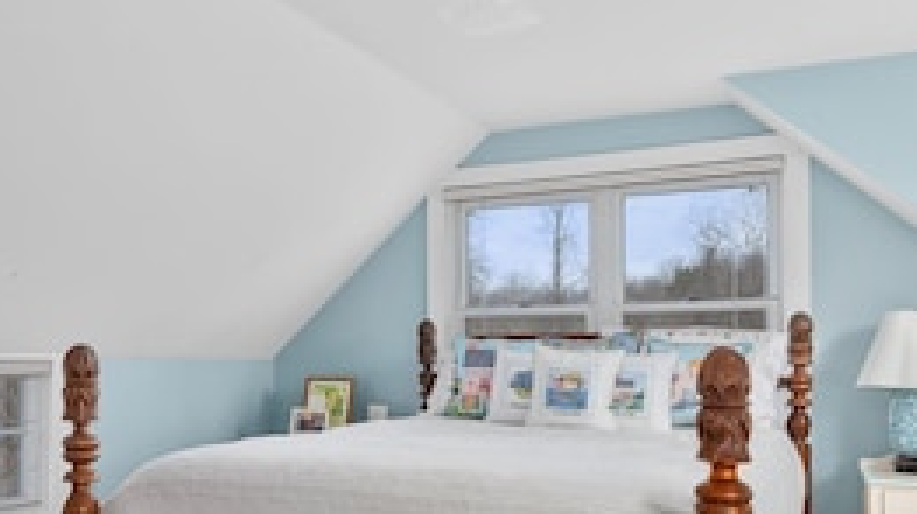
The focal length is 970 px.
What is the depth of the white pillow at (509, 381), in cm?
390.5
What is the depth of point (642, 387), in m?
3.63
